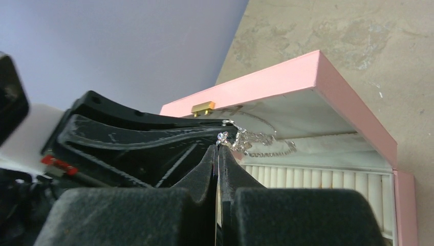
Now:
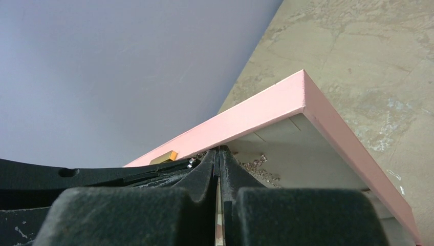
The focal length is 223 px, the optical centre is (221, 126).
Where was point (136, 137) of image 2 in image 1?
[153, 99]
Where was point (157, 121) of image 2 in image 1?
[168, 82]
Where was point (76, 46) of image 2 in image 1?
[88, 20]
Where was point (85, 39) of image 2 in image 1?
[94, 12]
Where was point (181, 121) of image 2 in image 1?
[189, 80]
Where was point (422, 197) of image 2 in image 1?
[395, 96]
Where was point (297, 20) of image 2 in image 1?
out of view
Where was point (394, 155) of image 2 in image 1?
[375, 69]
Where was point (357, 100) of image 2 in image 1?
[343, 31]
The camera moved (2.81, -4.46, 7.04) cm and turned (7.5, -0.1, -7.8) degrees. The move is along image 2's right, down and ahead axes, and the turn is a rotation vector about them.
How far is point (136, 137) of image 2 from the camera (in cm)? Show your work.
Match in image 1: (153, 99)
Lens distortion: small
Corrected for the turn = (153, 99) rotated by (-7.5, 0.1, 7.8) degrees = (156, 119)
Disparity in x = 156 - 136 = 20 px
Pixels from centre = 156 - 221 = -65 px
Depth = (focal length * move right - pixels from centre * move ahead) / disparity = (223 * 2.81 - (-65) * 7.04) / 20 = (626.63 - (-457.6)) / 20 = 1084.23 / 20 = 54.2 cm
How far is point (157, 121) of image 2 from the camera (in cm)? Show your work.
Match in image 1: (168, 82)
Lens distortion: small
Corrected for the turn = (168, 82) rotated by (-7.5, 0.1, 7.8) degrees = (174, 105)
Disparity in x = 174 - 157 = 17 px
Pixels from centre = 174 - 221 = -47 px
Depth = (focal length * move right - pixels from centre * move ahead) / disparity = (223 * 2.81 - (-47) * 7.04) / 17 = (626.63 - (-330.88)) / 17 = 957.51 / 17 = 56.3 cm
